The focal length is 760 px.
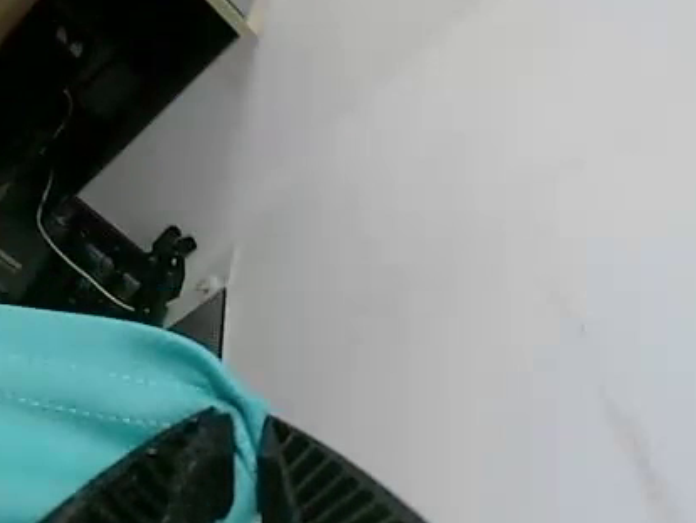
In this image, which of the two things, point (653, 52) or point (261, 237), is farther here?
point (261, 237)

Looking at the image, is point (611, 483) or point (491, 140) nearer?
point (611, 483)

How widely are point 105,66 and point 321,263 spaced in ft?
1.704

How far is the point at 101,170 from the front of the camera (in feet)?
4.652

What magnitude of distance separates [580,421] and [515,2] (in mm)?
676

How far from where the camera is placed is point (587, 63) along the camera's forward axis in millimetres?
951

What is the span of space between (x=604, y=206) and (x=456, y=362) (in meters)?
0.214

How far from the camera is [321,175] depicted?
118.0 centimetres

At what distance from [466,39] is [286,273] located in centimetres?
42.6

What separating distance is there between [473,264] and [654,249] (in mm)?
196

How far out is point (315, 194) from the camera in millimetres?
1159

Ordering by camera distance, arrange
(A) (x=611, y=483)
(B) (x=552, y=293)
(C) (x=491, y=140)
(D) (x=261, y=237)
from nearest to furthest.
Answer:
(A) (x=611, y=483) → (B) (x=552, y=293) → (C) (x=491, y=140) → (D) (x=261, y=237)

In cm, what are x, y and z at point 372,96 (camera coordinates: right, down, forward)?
(3.7, -25.6, 121.7)

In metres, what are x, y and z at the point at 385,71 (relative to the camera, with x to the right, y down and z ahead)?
(0.056, -0.290, 1.200)

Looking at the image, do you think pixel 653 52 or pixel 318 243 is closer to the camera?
pixel 653 52

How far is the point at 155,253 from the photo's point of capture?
50.62 inches

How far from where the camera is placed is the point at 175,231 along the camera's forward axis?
1.300 m

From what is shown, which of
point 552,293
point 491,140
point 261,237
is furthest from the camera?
point 261,237

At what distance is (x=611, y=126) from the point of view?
2.826ft

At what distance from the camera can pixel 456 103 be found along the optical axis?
3.509 ft

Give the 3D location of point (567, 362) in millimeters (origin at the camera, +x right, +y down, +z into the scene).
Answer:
(199, 93, 714)

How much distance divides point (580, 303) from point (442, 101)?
44.5 centimetres

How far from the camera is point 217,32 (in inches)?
50.01
